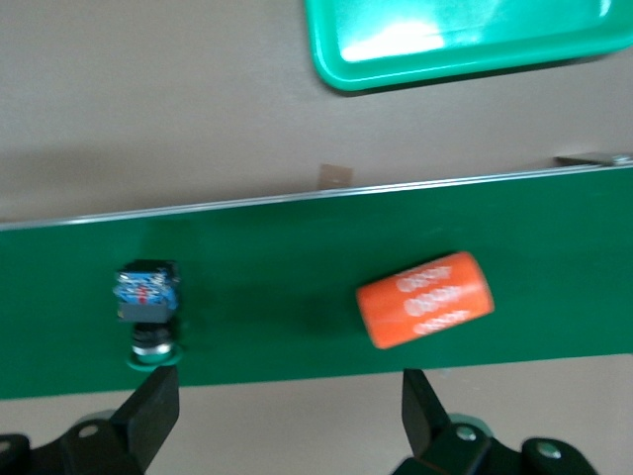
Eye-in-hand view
Which is closer to the camera if you compare the surface at x=404, y=304 and the surface at x=357, y=349?

surface at x=404, y=304

What is the distance between the camera and the orange cylinder near x=425, y=300 in centimeters? Just the number.

25.6

Say the depth of the surface at x=244, y=253. [centimeters] Just the number.

28.3

Quick one: the surface at x=270, y=259 or the surface at x=513, y=162, which is farther out from the camera?

surface at x=513, y=162

how far the orange cylinder near x=425, y=300 from the surface at x=357, y=349
[centimeters] Just the number.

7.8

Please report the distance between the lens and the surface at x=154, y=82. [centimeters] Just the number.

31.6

What depth does the camera see the surface at x=592, y=287 at in centimeters? Just the number.

28.6

